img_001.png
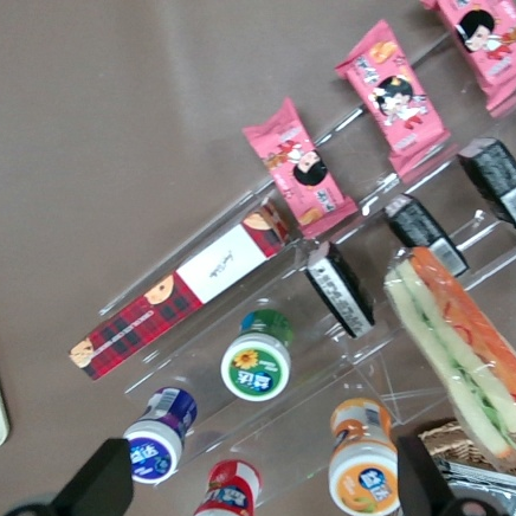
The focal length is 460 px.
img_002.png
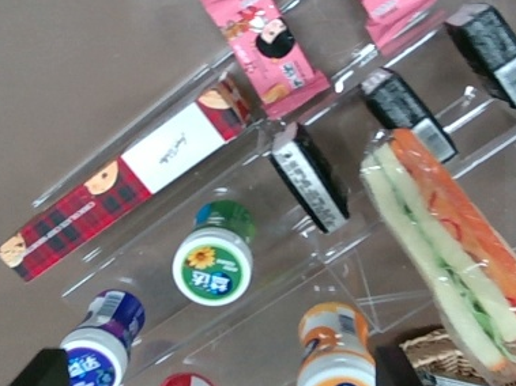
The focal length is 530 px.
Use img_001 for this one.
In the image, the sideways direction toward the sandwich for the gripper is right.
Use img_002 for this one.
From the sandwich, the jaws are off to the left as seen in the photo.
